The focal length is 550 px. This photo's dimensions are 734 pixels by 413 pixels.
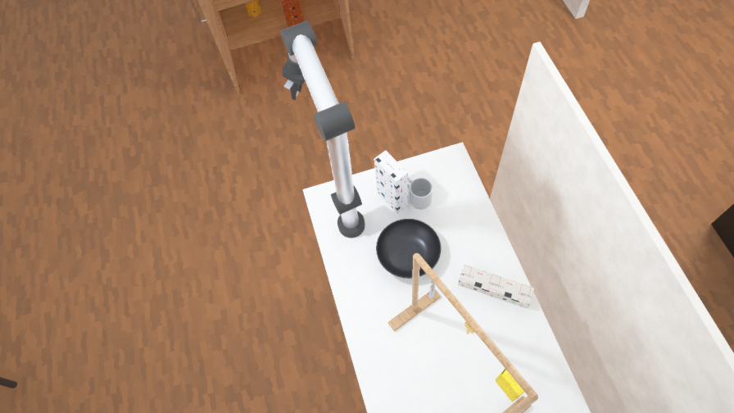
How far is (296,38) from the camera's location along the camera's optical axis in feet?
4.13

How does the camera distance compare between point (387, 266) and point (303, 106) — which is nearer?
point (387, 266)

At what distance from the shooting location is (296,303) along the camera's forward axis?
238.3 cm

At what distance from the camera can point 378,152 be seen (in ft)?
8.91

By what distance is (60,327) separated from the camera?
2.40 meters

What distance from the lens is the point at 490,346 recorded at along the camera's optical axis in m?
1.07

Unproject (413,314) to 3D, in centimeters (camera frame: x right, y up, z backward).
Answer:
(12.5, -29.1, -149.3)

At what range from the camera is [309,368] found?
7.390ft

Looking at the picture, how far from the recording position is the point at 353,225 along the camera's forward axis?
1589 millimetres

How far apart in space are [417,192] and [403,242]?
0.17 metres

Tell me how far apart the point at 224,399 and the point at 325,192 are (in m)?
1.06

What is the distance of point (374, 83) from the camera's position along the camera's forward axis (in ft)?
9.57

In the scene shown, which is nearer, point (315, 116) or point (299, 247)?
point (315, 116)

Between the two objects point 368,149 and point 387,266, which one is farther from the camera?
point 368,149

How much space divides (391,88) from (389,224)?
4.842 feet

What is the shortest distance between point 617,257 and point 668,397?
1.130 ft

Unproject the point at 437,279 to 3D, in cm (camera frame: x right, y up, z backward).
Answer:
(14.6, -14.9, -113.8)
